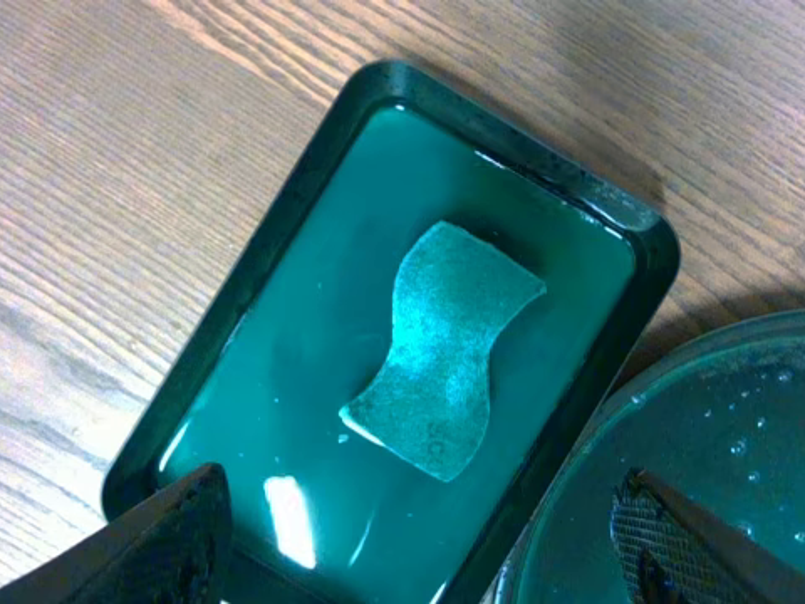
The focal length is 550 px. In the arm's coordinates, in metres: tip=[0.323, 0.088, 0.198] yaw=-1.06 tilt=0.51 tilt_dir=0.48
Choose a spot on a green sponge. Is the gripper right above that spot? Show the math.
Green sponge: at (462, 286)
Going straight down, the gripper lands at: (414, 388)
Gap right in the picture ≈ 0.023 m
Gap up in the picture ≈ 0.054 m
Picture right, in the arm's axes = (cos(yaw), sin(yaw)) = (cos(-1.06), sin(-1.06)) = (0.489, -0.872)
Picture up, in the arm's axes = (-sin(yaw), cos(yaw)) = (0.872, 0.489)
Move = gap right * picture right + gap up * picture up = 0.023 * (0.489, -0.872) + 0.054 * (0.872, 0.489) = (0.058, 0.006) m
Target = tip + move = (0.323, 0.088) + (0.058, 0.006) = (0.381, 0.094) m
Length of the move = sqrt(0.058^2 + 0.006^2) = 0.058 m
Lined up (within 0.02 m)? 0.058 >= 0.02, so no
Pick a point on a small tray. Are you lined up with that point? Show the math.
Small tray: at (416, 160)
Going straight down, the gripper lands at: (414, 388)
Gap right in the picture ≈ 0.000 m
Gap up in the picture ≈ 0.126 m
Picture right, in the arm's axes = (cos(yaw), sin(yaw)) = (cos(-1.06), sin(-1.06)) = (0.489, -0.872)
Picture up, in the arm's axes = (-sin(yaw), cos(yaw)) = (0.872, 0.489)
Move = gap right * picture right + gap up * picture up = 0.000 * (0.489, -0.872) + 0.126 * (0.872, 0.489) = (0.110, 0.062) m
Target = tip + move = (0.323, 0.088) + (0.110, 0.062) = (0.433, 0.150) m
Length of the move = sqrt(0.110^2 + 0.062^2) = 0.126 m
Lined up (within 0.02 m)? 0.126 >= 0.02, so no
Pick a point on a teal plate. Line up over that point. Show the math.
Teal plate: at (790, 418)
Going straight down, the gripper lands at: (414, 388)
Gap right in the picture ≈ 0.207 m
Gap up in the picture ≈ -0.017 m
Picture right, in the arm's axes = (cos(yaw), sin(yaw)) = (cos(-1.06), sin(-1.06)) = (0.489, -0.872)
Picture up, in the arm's axes = (-sin(yaw), cos(yaw)) = (0.872, 0.489)
Move = gap right * picture right + gap up * picture up = 0.207 * (0.489, -0.872) + (-0.017) * (0.872, 0.489) = (0.086, -0.189) m
Target = tip + move = (0.323, 0.088) + (0.086, -0.189) = (0.409, -0.101) m
Length of the move = sqrt(0.086^2 + (-0.189)^2) = 0.208 m
Lined up before the move (within 0.02 m)? 0.208 >= 0.02, so no
